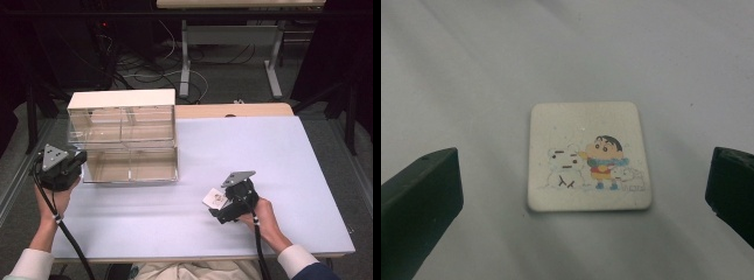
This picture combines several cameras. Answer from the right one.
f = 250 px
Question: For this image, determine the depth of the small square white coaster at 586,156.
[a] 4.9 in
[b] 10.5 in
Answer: [a] 4.9 in

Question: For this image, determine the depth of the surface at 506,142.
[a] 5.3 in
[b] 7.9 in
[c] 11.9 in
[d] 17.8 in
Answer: [a] 5.3 in

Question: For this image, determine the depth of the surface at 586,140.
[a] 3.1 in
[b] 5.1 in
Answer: [b] 5.1 in

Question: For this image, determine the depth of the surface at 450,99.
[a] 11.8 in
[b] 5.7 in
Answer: [b] 5.7 in

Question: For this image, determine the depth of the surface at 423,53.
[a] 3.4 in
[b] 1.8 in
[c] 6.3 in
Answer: [c] 6.3 in

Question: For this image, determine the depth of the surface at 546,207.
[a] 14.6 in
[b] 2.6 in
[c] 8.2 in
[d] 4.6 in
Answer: [d] 4.6 in

